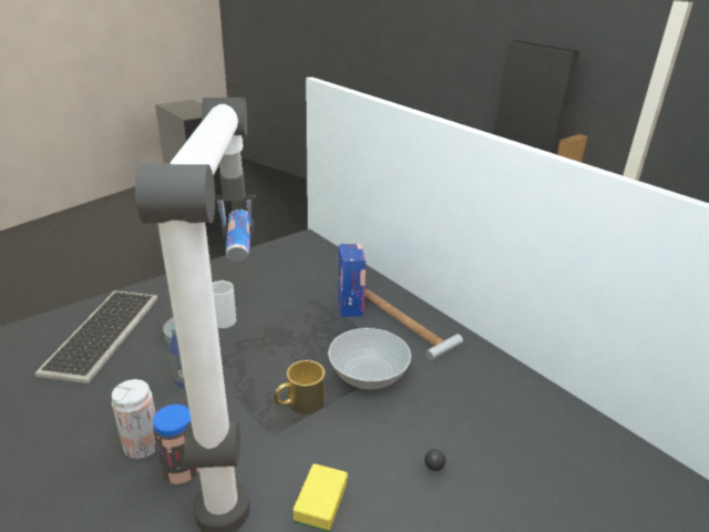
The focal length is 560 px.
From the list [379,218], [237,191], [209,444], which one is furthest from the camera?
[379,218]

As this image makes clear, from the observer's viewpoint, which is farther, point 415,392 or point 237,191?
point 415,392

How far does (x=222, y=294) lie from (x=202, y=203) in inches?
31.82

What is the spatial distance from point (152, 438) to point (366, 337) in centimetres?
54.4

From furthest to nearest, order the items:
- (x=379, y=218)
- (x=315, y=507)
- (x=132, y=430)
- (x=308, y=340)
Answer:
(x=379, y=218) → (x=308, y=340) → (x=132, y=430) → (x=315, y=507)

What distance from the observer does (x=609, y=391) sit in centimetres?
122.6

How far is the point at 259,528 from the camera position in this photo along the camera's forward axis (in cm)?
98.6

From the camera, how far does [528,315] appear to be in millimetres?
1340

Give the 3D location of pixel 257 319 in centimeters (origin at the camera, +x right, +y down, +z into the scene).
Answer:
(-26.5, 14.7, 152.3)

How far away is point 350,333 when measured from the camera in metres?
1.379

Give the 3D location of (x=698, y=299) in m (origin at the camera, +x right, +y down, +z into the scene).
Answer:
(0.629, 0.062, 1.019)

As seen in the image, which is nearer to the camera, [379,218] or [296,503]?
[296,503]

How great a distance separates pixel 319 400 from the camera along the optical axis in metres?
1.224

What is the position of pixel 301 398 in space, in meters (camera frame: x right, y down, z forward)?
(-0.113, 0.285, 1.201)

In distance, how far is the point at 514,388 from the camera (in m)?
1.319

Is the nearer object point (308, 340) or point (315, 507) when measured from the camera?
point (315, 507)

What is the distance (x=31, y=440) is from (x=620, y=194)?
50.20 inches

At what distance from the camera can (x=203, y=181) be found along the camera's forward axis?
25.74 inches

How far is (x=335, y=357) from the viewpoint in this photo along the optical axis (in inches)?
52.53

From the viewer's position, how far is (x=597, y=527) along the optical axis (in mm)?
1009

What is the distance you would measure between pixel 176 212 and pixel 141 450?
2.106ft

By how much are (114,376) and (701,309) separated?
1.248 m

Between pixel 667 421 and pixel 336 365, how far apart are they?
712 millimetres
